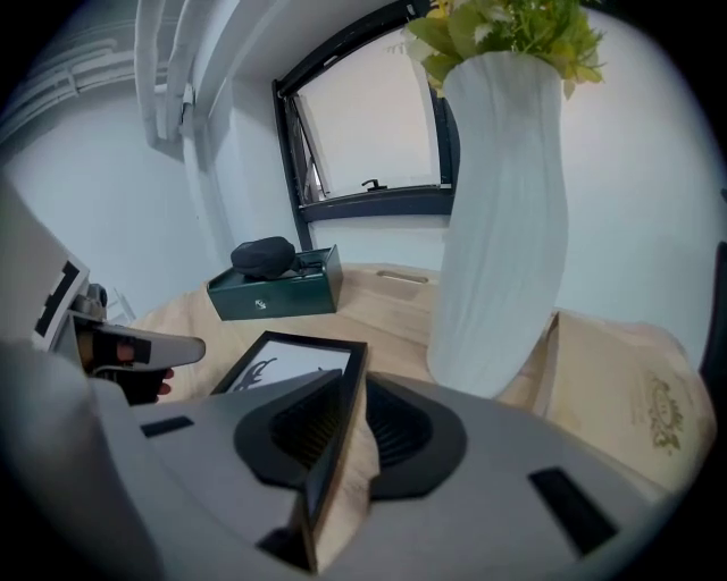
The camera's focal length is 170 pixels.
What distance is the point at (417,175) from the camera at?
0.656 metres

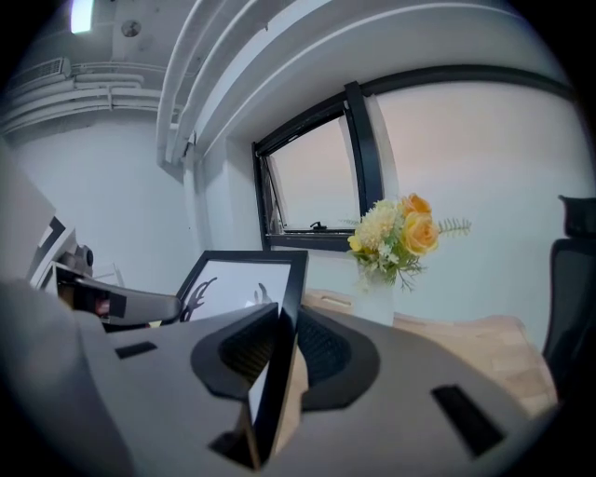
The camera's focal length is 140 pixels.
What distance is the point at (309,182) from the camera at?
0.997 metres

